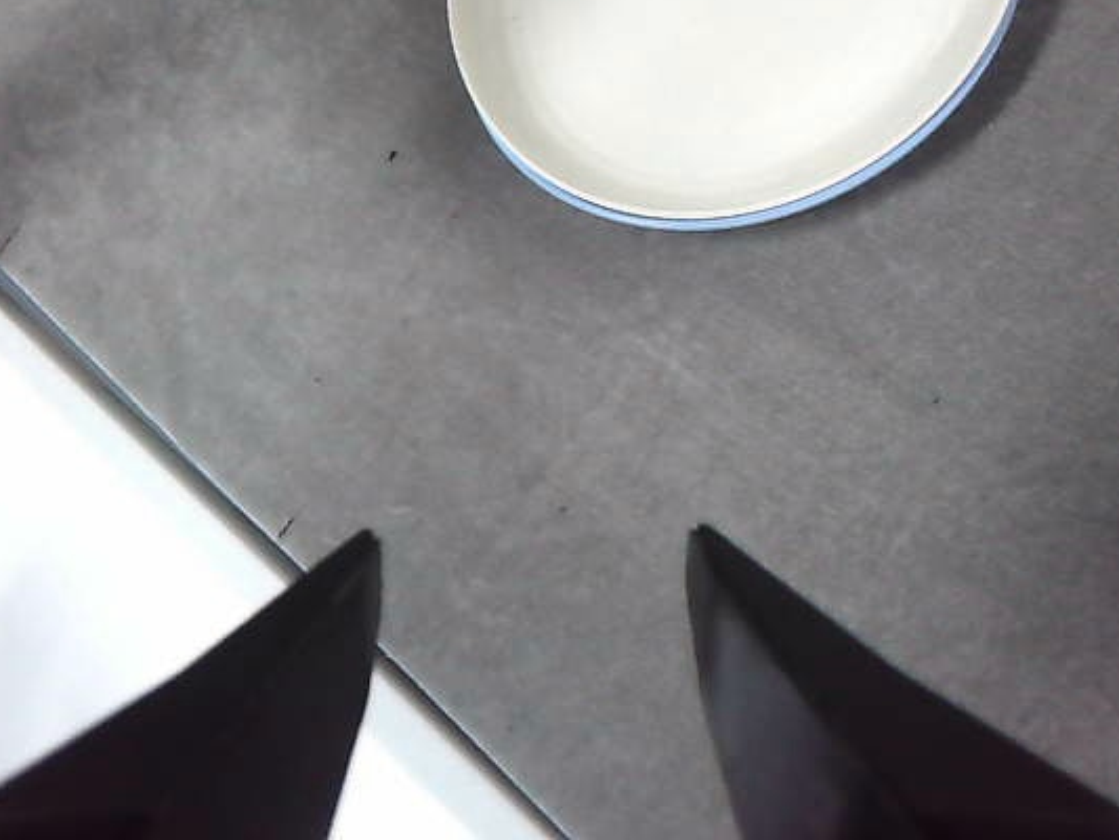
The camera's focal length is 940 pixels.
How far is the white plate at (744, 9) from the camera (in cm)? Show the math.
True size ≈ 19.5 cm
Opposite edges: (450, 31), (1006, 31)
Size in the image = 1006 - 450 = 556 px
Depth = focal length × true size / size in the image = 940 × 19.5 / 556 = 33.0 cm
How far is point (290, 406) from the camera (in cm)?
38.6
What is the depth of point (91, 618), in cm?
38.8
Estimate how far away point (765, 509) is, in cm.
31.0
